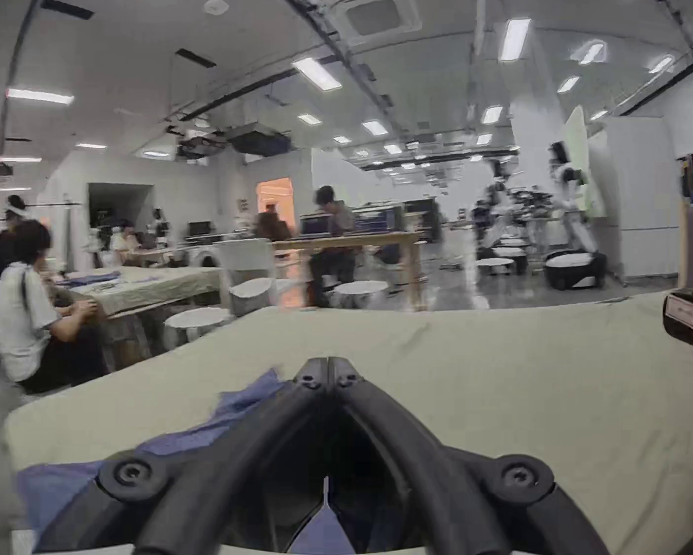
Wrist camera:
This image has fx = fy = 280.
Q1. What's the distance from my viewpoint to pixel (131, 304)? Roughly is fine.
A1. 133 cm

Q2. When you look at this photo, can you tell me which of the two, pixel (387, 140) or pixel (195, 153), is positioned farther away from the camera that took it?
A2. pixel (387, 140)

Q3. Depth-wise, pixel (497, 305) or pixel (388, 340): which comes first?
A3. pixel (388, 340)

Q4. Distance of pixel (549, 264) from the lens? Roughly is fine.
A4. 251 cm

